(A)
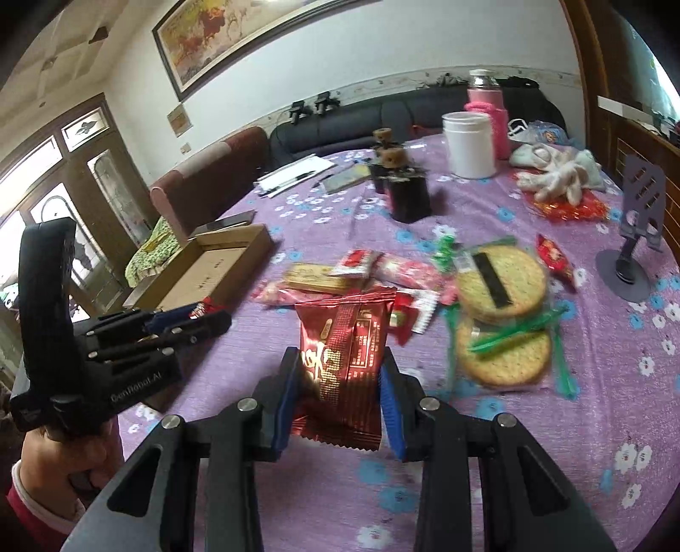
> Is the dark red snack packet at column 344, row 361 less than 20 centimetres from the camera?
yes
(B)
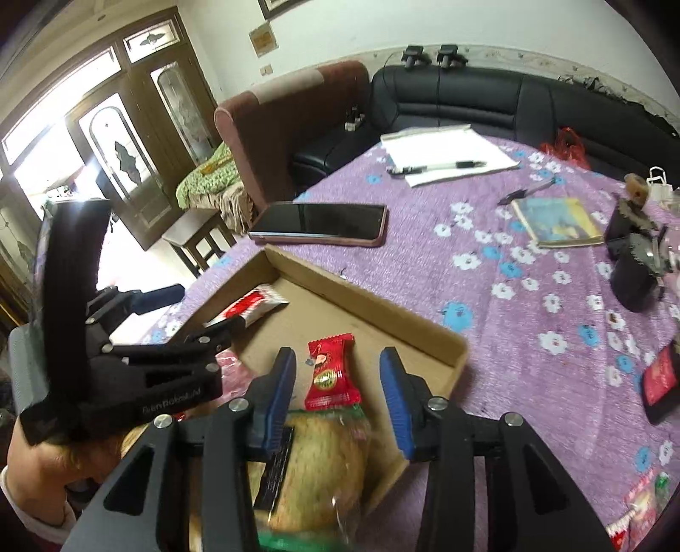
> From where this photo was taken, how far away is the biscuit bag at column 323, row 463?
11.4 centimetres
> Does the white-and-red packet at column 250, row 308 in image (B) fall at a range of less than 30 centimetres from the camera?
yes
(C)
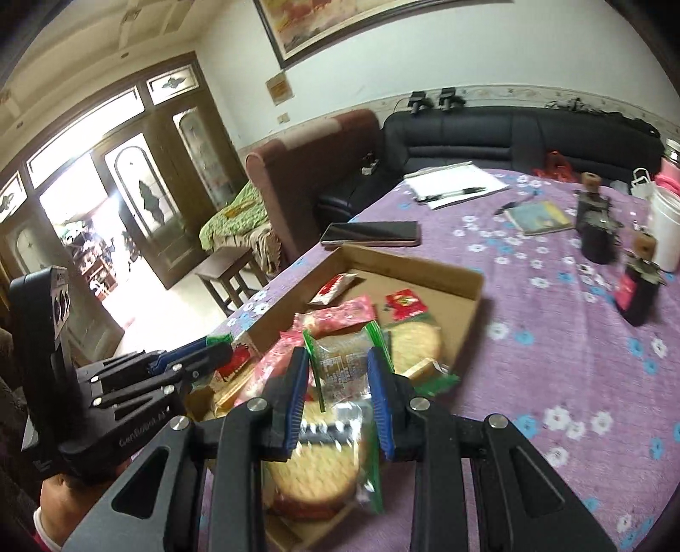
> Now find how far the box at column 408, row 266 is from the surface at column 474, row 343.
12.2 centimetres
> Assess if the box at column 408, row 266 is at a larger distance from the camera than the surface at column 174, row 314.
no
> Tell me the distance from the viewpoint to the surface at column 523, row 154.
91.3 centimetres
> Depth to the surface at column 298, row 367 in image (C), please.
10.1 centimetres
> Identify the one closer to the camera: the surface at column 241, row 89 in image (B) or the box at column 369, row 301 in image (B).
the box at column 369, row 301 in image (B)
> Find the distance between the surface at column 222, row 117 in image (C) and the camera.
258.5 centimetres
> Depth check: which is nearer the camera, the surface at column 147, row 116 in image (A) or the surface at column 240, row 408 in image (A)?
the surface at column 240, row 408 in image (A)
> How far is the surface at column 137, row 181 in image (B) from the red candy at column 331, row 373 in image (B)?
310.4 centimetres
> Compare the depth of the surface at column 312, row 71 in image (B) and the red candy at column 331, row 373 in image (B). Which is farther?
the surface at column 312, row 71 in image (B)
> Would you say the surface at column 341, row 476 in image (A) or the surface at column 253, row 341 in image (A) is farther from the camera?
the surface at column 253, row 341 in image (A)
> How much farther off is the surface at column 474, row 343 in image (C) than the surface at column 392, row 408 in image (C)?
15.2 centimetres
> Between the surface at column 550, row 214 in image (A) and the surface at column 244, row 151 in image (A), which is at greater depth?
the surface at column 244, row 151 in image (A)
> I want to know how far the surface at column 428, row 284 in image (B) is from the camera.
22.0 centimetres
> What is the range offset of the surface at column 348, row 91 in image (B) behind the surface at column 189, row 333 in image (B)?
100.5 centimetres
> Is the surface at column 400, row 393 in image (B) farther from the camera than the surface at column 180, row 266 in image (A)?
no
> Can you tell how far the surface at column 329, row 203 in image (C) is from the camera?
134.9 centimetres
